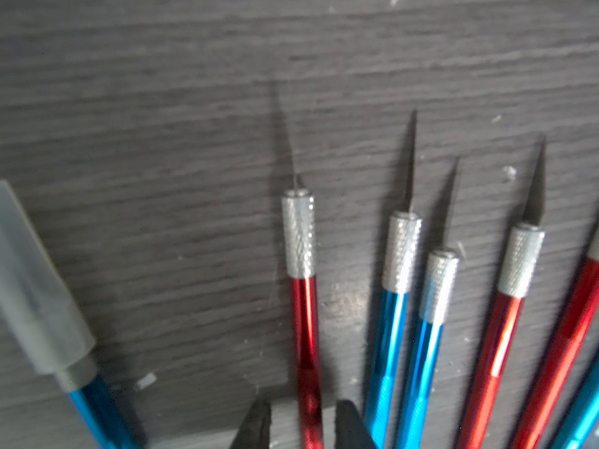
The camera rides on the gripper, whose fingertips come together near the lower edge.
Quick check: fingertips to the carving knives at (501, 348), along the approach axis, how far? approximately 1.0 cm
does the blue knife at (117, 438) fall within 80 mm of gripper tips yes
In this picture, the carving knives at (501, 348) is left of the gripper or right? right
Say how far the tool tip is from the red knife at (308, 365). approximately 2.3 cm
